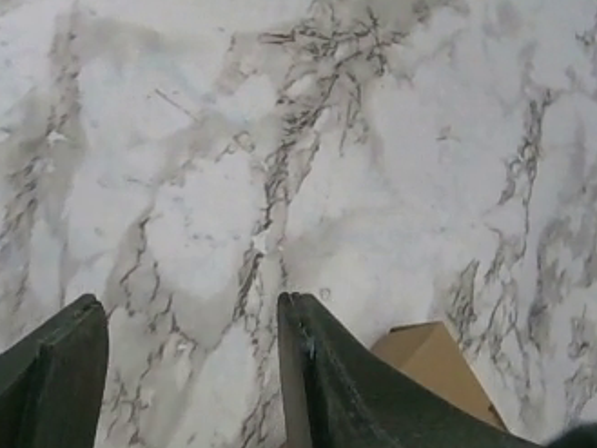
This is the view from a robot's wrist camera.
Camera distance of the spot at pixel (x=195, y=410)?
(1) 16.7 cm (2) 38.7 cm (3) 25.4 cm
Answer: 3
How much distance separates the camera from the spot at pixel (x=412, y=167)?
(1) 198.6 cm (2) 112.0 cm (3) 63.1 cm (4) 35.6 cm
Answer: 4
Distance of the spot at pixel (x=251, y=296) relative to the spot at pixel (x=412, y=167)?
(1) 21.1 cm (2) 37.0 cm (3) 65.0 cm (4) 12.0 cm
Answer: 4
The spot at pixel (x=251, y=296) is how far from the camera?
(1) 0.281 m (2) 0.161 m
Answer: 1
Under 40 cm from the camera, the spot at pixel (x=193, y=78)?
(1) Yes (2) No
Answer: 1
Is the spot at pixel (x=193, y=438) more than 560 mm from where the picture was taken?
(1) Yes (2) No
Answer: 2
